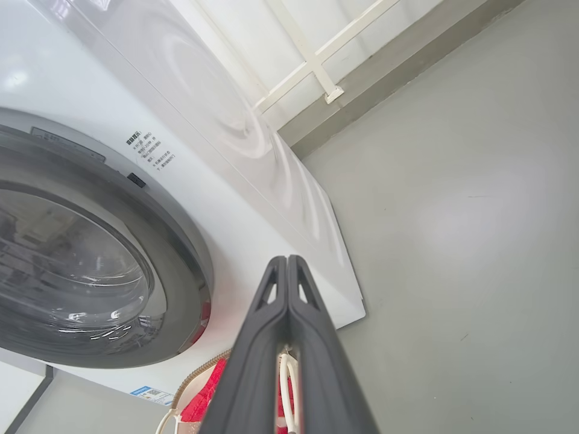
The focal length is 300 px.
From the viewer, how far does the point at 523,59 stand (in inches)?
29.81

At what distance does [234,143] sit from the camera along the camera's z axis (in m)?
0.45

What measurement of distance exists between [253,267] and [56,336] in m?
0.38

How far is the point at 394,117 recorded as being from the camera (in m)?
0.95

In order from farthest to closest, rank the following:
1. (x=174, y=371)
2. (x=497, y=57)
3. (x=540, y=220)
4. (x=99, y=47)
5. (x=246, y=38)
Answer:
(x=246, y=38), (x=497, y=57), (x=174, y=371), (x=540, y=220), (x=99, y=47)

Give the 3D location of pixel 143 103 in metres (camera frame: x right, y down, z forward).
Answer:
(-0.153, -0.118, 0.298)

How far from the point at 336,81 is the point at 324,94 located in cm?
11.2

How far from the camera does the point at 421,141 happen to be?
0.80 metres

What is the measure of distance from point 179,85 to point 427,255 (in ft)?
1.73

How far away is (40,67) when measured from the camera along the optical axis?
264 millimetres

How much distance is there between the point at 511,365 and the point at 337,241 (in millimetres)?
348

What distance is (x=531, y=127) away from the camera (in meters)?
0.62

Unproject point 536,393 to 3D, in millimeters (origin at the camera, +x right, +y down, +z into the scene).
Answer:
(305, 219, 362)

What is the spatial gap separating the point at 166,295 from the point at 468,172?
648mm

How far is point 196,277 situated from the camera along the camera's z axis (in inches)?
15.04

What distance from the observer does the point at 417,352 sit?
1.581 feet

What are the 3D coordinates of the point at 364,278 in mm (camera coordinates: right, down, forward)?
(158, 133, 637)

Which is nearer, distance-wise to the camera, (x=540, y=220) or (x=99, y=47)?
(x=99, y=47)

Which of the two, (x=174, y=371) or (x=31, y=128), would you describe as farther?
(x=174, y=371)

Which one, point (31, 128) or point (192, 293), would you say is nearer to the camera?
point (31, 128)

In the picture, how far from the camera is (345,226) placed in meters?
0.77

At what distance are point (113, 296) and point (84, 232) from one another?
14.9cm

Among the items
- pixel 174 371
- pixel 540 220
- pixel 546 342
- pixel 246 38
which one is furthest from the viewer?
pixel 246 38
